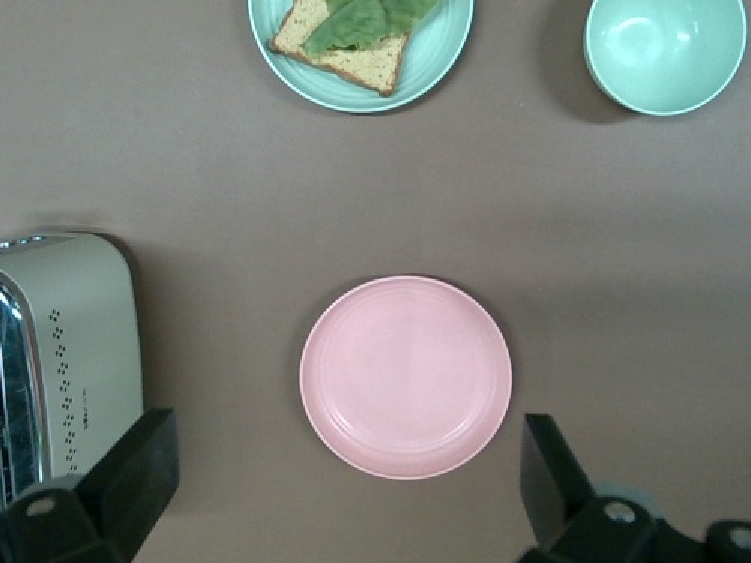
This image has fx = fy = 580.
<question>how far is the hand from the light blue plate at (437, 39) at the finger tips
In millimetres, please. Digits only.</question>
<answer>431</answer>
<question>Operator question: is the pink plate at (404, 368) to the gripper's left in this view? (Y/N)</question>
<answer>N</answer>
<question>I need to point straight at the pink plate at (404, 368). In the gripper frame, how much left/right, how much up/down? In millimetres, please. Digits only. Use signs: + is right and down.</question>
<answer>(26, 111)</answer>
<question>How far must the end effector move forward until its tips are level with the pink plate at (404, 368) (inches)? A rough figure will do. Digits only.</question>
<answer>15</answer>
